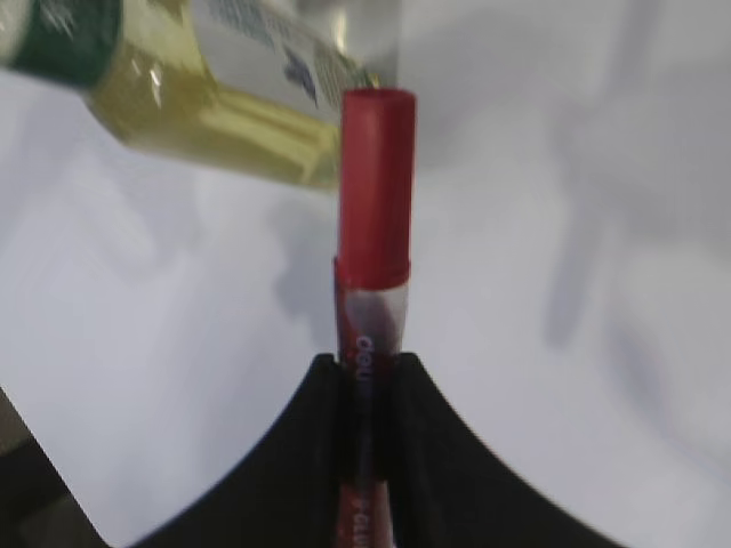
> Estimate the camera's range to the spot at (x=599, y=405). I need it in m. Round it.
0.24 m
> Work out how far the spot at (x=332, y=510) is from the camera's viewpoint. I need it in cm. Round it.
9 cm
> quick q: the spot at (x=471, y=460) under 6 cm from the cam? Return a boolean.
false
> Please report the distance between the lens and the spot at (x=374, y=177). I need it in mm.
85 mm
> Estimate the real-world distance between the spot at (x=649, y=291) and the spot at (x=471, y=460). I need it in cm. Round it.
18 cm
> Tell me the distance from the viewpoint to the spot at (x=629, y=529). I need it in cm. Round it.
23 cm
